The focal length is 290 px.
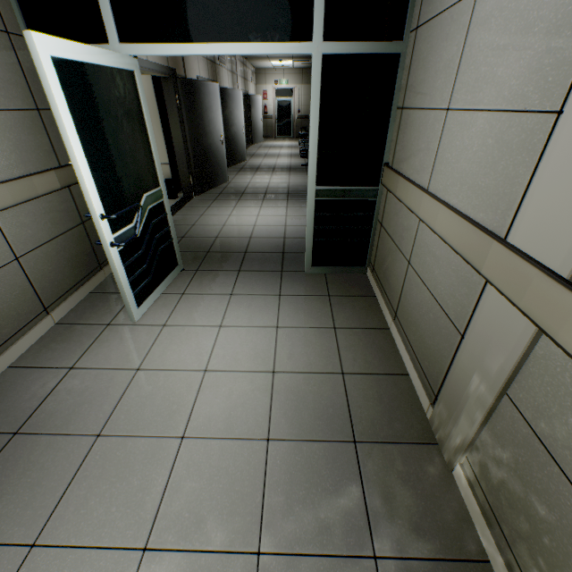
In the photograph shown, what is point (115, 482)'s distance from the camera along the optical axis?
1.48 metres

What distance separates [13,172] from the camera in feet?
7.16

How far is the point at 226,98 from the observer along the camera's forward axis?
8.09 meters

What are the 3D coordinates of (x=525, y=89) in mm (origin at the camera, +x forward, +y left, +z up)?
(1071, -899, 735)

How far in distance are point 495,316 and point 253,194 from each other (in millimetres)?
5729

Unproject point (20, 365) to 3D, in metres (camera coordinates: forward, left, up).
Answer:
(2.14, 1.99, -0.60)

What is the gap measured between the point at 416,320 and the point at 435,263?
46 cm

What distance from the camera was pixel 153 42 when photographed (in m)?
2.26

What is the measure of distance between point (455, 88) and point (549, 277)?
122cm

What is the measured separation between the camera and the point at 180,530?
1309mm

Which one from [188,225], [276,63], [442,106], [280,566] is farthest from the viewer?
[276,63]

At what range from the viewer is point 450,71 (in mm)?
1602

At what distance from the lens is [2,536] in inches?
50.9

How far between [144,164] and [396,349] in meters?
2.69

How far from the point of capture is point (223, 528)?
1.31 meters

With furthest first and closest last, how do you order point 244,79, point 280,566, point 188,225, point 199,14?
point 244,79 → point 188,225 → point 199,14 → point 280,566

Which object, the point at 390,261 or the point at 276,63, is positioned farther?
the point at 276,63

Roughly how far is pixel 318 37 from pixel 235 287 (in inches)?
88.5

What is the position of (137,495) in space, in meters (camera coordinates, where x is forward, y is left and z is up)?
(1.43, 0.74, -1.05)

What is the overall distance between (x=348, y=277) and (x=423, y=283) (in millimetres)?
1343

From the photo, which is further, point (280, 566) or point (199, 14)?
point (199, 14)

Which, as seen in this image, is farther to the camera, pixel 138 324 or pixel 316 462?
pixel 138 324

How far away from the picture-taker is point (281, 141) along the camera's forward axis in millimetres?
15375
